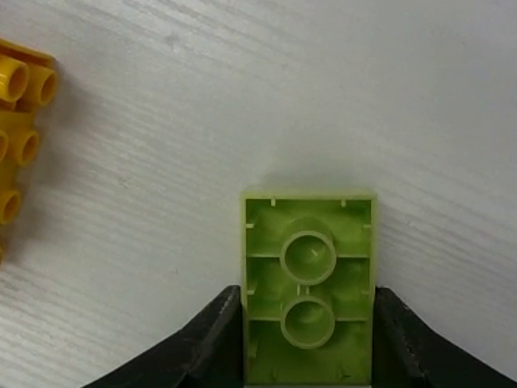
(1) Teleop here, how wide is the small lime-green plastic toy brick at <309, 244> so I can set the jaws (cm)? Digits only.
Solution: 3.1
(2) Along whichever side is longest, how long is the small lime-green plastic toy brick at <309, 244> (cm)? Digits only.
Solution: 4.6
